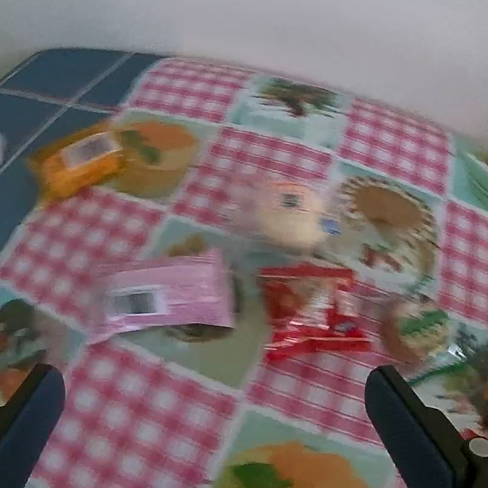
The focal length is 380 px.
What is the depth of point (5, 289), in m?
0.29
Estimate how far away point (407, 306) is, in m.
0.25
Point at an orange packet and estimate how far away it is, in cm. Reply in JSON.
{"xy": [83, 159], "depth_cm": 31.8}
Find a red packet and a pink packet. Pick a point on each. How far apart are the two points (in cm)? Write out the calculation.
Red packet: at (310, 302), depth ≈ 22.9 cm
Pink packet: at (161, 291), depth ≈ 24.7 cm
Offset across the image ≈ 9.6 cm
Depth offset = 24.7 − 22.9 = 1.8 cm
Straight-line distance = √(offset across the image² + depth offset²) = √(9.6² + 1.8²) = 9.8 cm
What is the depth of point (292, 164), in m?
0.34
